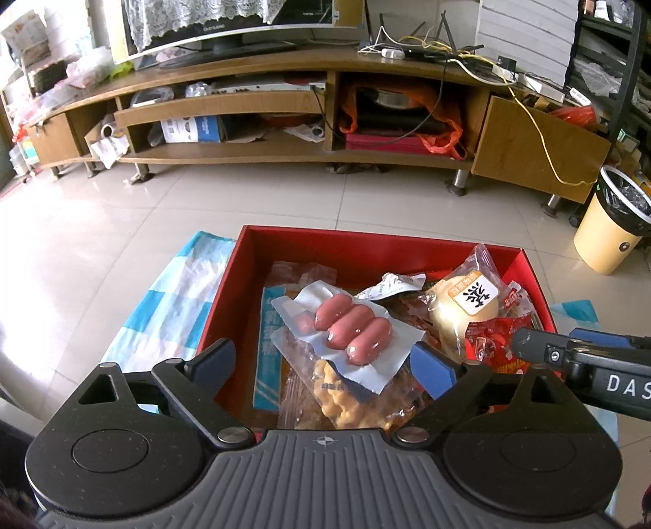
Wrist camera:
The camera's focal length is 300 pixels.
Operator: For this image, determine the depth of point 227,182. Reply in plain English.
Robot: That's 91.9 cm.
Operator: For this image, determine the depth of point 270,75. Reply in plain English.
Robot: That's 68.1 cm.
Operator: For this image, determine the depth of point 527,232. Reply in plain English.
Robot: That's 78.5 cm.
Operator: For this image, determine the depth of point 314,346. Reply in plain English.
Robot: That's 18.8 cm.
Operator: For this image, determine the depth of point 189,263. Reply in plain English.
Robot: That's 34.1 cm.
